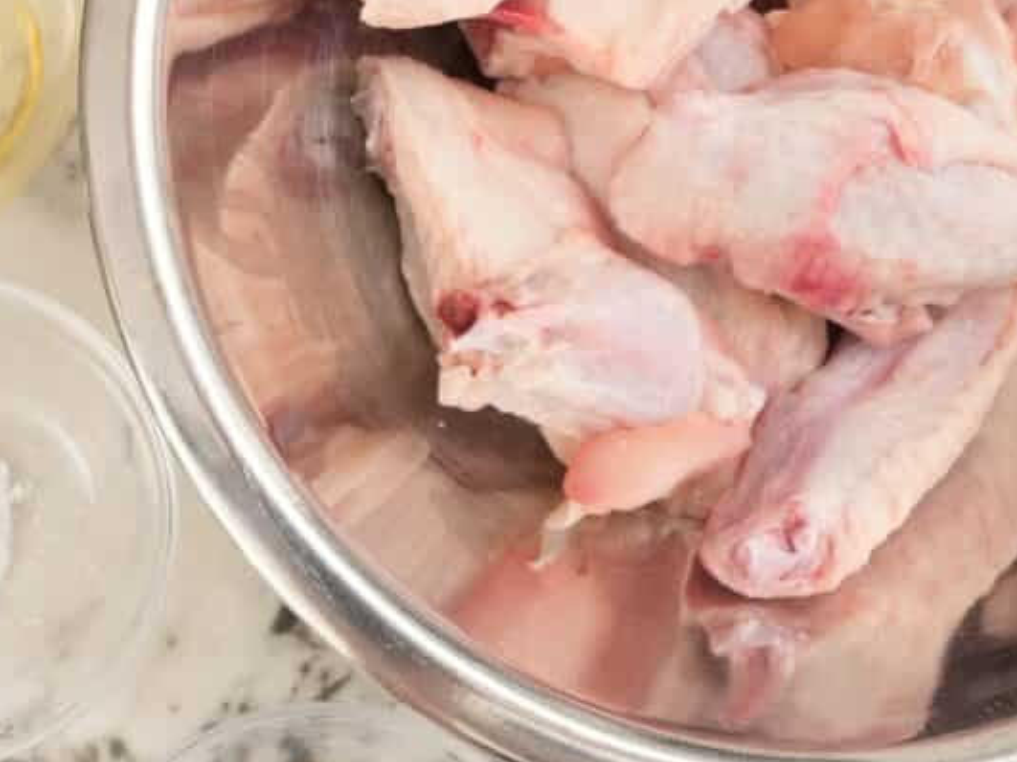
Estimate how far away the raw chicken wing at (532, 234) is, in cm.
66.2
